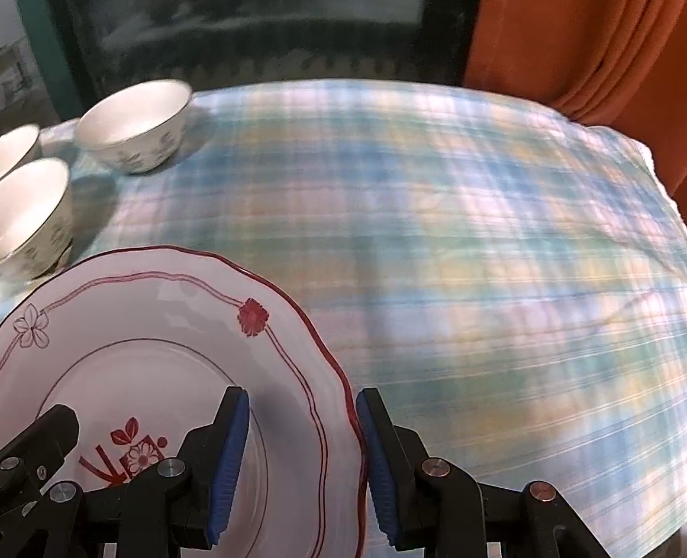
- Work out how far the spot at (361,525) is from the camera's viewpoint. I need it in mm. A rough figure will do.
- 86 mm
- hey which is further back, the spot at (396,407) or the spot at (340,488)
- The spot at (396,407)
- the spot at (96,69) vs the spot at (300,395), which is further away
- The spot at (96,69)
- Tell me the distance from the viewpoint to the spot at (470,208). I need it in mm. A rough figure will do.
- 340 mm
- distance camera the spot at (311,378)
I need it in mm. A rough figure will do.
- 115 mm
